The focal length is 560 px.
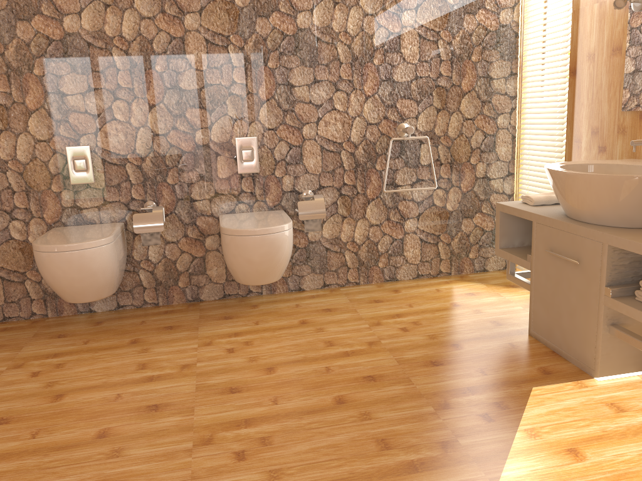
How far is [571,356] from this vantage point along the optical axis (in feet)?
7.41

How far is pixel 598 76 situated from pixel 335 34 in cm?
136

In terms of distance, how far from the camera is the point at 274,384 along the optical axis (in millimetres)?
2201

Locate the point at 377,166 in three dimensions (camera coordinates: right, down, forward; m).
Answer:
(0.33, -0.44, 3.26)

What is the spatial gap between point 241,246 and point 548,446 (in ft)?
5.25

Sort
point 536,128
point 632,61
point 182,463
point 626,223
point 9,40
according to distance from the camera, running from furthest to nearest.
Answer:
point 536,128 > point 9,40 > point 632,61 > point 626,223 > point 182,463

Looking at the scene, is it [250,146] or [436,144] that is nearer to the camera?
[250,146]

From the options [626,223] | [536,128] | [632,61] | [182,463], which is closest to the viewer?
[182,463]

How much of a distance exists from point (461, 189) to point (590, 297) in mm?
1400

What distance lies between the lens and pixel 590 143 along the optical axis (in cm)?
277

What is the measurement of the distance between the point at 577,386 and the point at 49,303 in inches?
104

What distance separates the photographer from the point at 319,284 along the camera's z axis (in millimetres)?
3344

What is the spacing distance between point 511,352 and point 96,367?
1.80m

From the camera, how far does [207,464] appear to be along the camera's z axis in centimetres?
171

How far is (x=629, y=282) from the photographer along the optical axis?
6.69 ft

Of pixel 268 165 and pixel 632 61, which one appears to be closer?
pixel 632 61

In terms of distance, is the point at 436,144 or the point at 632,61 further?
the point at 436,144

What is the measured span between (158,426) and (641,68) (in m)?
2.44

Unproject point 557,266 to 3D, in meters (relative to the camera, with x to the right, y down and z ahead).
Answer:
(0.98, 0.11, 2.30)

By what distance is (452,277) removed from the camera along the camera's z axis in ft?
11.4

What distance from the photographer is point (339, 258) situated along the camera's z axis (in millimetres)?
3334

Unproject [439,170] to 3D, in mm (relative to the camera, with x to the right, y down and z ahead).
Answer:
(710, -420, 3341)

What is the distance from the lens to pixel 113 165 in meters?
2.98
